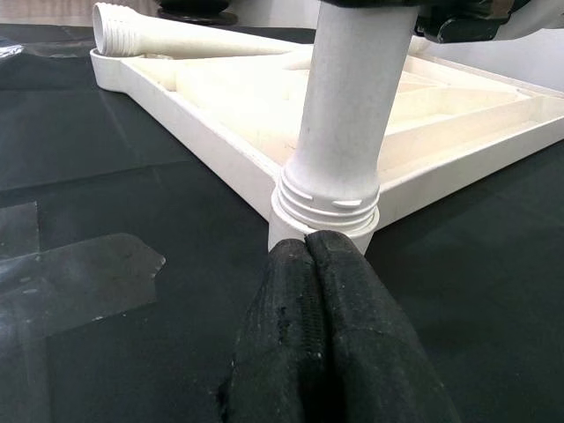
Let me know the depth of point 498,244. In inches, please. 8.9 in
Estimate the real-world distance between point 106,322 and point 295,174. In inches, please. 3.9 in
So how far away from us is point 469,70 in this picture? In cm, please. 46.3 cm
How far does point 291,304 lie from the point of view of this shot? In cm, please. 6.4 cm
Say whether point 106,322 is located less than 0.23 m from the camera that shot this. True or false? true
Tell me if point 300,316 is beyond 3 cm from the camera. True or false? true
